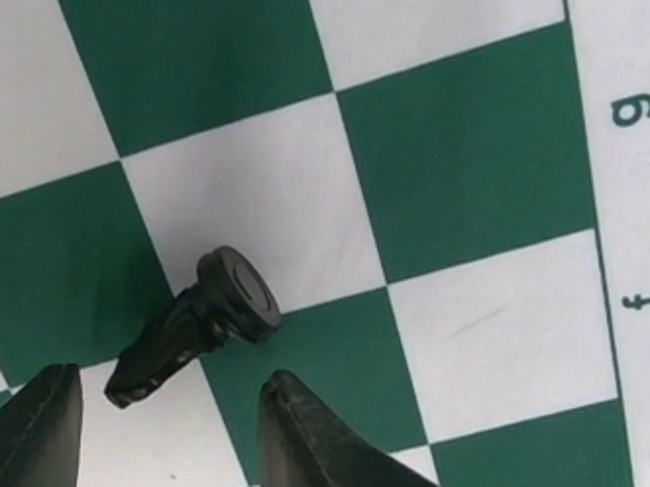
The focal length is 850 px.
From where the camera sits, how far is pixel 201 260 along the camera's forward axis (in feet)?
0.488

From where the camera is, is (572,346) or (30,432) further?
(572,346)

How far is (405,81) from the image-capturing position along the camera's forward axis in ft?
0.466

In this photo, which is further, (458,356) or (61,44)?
(458,356)

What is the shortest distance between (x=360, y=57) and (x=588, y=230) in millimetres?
52

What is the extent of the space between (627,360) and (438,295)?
0.039 metres

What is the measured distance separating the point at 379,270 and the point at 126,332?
0.156ft

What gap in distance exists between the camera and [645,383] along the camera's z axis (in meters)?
0.172

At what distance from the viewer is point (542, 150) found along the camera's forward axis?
0.493ft

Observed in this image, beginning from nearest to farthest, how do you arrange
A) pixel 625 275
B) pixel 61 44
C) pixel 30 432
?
pixel 30 432
pixel 61 44
pixel 625 275

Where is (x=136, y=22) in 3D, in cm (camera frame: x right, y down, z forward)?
(-3.0, -3.5, 13.2)

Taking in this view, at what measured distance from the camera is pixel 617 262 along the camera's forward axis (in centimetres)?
16.1

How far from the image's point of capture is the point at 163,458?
167mm

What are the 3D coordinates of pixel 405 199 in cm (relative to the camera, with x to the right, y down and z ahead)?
(1.3, -0.7, 15.1)

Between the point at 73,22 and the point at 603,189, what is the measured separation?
0.093m

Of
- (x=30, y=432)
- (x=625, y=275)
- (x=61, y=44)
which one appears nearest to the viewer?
(x=30, y=432)

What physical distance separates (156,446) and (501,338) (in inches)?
2.73

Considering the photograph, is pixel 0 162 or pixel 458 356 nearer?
pixel 0 162

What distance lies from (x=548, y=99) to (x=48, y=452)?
9.7 cm

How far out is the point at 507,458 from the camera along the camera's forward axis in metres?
0.177

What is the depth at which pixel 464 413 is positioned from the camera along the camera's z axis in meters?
0.171

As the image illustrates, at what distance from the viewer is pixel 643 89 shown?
14.8 cm

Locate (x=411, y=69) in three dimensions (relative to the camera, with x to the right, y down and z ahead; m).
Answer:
(0.013, -0.028, 0.141)
